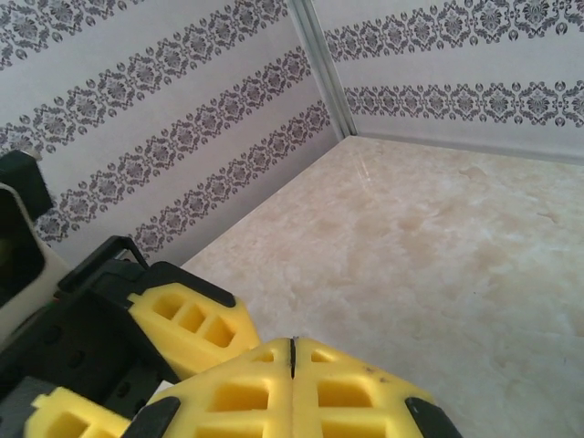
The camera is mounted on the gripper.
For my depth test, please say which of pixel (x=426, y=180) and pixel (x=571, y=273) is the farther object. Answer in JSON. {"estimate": "pixel (x=426, y=180)"}
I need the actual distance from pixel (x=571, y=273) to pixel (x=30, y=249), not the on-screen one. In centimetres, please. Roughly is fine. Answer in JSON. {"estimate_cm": 48}
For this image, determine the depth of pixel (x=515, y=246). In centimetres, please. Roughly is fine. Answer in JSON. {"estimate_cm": 45}
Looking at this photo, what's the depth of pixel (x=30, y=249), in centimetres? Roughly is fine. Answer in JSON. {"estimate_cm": 12}
